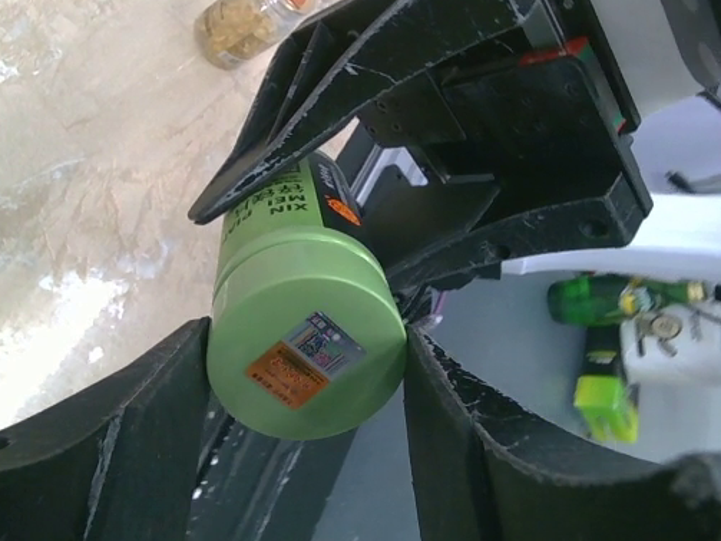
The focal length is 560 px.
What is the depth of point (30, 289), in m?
0.327
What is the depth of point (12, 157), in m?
0.331
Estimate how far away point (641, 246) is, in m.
0.385
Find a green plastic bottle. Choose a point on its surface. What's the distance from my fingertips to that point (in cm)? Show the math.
Where the fingertips would meet: at (306, 331), depth ≈ 14.8 cm
Green plastic bottle: at (307, 327), depth ≈ 13.1 cm
Ahead = object depth - fingertip depth = 13.1 - 14.8 = -1.7 cm
Right of the fingertips ≈ 0.1 cm
Down from the fingertips ≈ -0.4 cm
Distance = √(ahead² + right² + down²) = √((-1.7)² + 0.1² + (-0.4)²) = 1.7 cm
